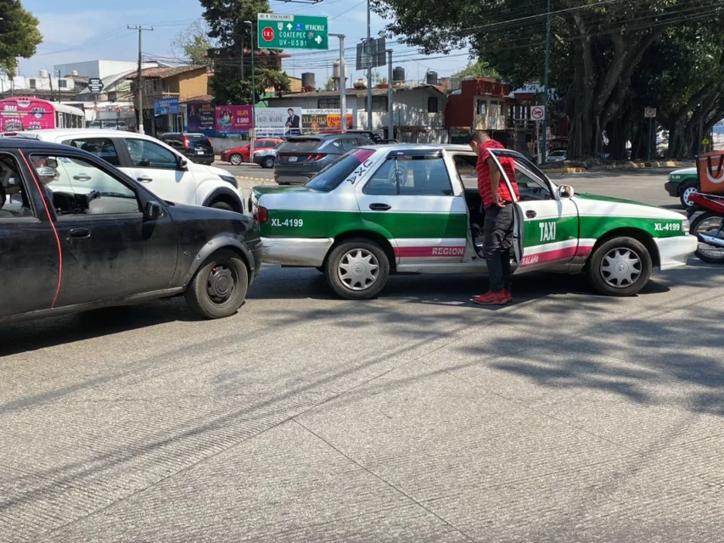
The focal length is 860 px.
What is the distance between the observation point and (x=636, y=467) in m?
4.42

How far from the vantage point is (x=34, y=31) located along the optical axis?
6936 cm

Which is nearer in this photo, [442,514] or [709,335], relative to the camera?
[442,514]

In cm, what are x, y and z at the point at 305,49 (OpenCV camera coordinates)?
(-248, -965, 3739)

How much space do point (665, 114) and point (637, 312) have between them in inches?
1729

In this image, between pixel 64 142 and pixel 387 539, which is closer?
pixel 387 539

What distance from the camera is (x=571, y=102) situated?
4328 centimetres

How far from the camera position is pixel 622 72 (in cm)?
3880

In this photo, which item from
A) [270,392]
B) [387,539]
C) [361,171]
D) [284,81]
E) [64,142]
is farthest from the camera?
[284,81]

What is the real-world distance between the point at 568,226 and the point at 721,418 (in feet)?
11.9

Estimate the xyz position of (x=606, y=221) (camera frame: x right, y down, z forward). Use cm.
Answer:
(246, -50, 874)

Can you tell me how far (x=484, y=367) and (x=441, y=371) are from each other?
1.07ft

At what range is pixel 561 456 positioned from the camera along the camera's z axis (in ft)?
15.0

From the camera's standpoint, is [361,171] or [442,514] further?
[361,171]

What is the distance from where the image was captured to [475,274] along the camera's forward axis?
9765 millimetres

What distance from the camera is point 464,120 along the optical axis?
58.5 metres

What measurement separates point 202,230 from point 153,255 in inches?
22.5

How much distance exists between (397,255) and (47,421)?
14.1 feet

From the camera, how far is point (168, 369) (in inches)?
237

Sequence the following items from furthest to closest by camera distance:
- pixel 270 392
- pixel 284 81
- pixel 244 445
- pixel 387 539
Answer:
pixel 284 81 > pixel 270 392 > pixel 244 445 > pixel 387 539

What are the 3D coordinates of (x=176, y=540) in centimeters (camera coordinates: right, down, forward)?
(-77, 112, 356)

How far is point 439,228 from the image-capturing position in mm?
8511

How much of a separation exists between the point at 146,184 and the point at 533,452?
8.32 meters
